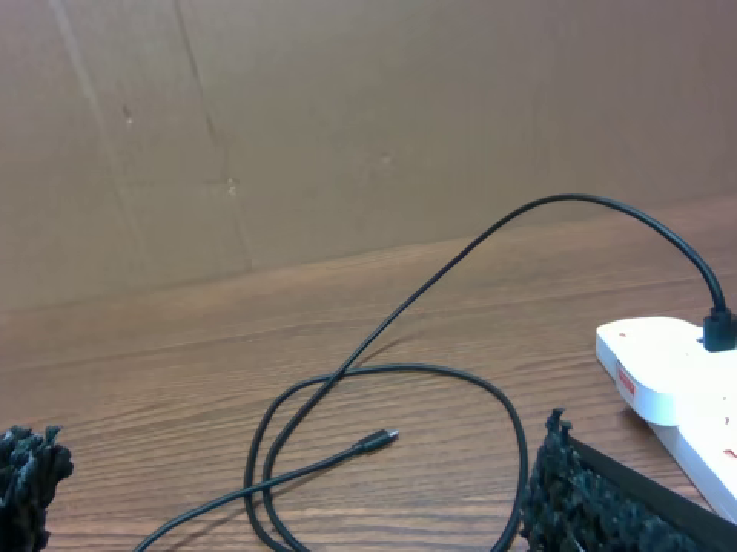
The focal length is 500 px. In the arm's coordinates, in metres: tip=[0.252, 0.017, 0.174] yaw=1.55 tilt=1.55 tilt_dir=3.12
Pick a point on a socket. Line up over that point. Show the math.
Socket: at (708, 384)
Where the gripper would land: below the image
Gap right in the image ~ 0.189 m
Gap up in the image ~ 0.139 m
Image right, in the arm's axes = (cos(yaw), sin(yaw)) = (cos(1.55), sin(1.55)) = (0.021, 1.000)
Image up, in the arm's axes = (-sin(yaw), cos(yaw)) = (-1.000, 0.021)
Move = gap right * image right + gap up * image up = 0.189 * (0.021, 1.000) + 0.139 * (-1.000, 0.021) = (-0.135, 0.192) m
New position = tip + move = (0.252, 0.017) + (-0.135, 0.192) = (0.117, 0.209) m
Distance to move = sqrt((-0.135)**2 + 0.192**2) = 0.235 m
Lined up before the move (within 0.02 m)? 0.235 >= 0.02, so no
